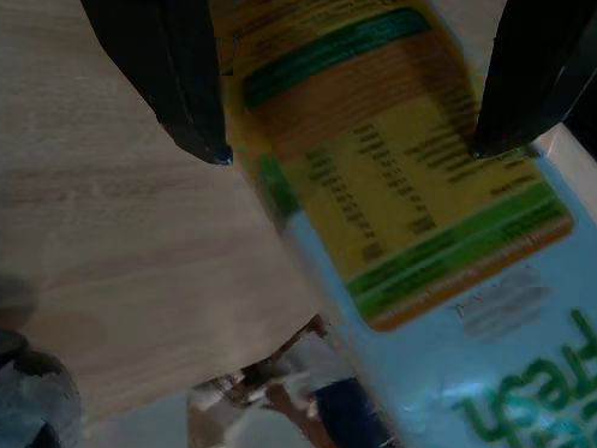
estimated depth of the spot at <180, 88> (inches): 3
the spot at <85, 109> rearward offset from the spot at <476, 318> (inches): 3
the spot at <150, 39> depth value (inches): 3
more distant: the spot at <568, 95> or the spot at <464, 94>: spot at <464, 94>
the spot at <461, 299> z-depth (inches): 4
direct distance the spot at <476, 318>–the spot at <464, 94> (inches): 2
